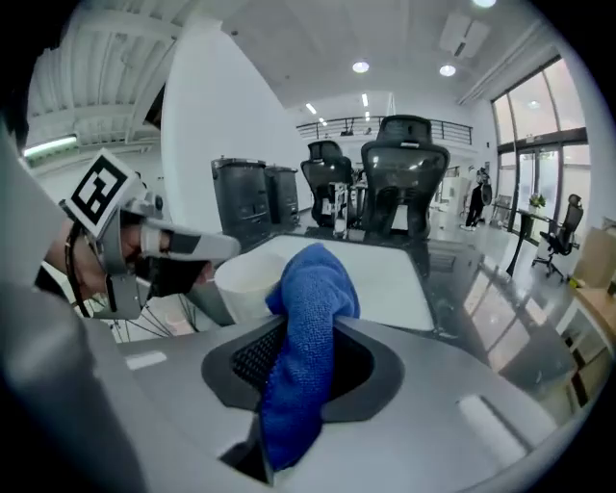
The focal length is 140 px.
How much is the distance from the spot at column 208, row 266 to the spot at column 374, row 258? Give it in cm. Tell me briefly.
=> 36.0 cm
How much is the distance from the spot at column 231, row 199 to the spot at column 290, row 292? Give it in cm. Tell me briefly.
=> 129.4 cm
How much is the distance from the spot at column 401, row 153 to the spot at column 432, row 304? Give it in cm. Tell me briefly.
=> 79.1 cm
